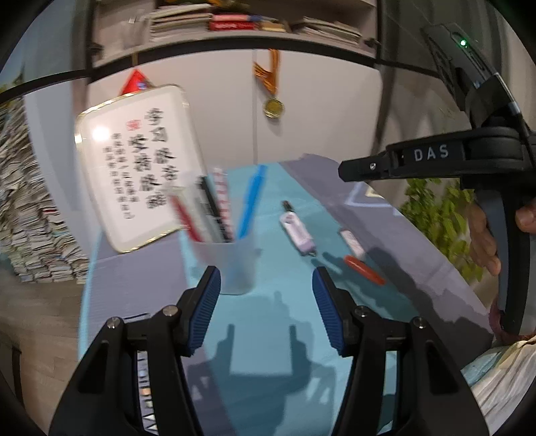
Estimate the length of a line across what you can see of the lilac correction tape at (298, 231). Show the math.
Actual span ~ 8.2 cm
Opposite edges: (284, 211), (312, 256)
Span in pixels = sqrt((312 - 284)**2 + (256 - 211)**2) = 53 px
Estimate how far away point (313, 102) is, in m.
0.616
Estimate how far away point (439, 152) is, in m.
0.068
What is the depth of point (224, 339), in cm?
19.0
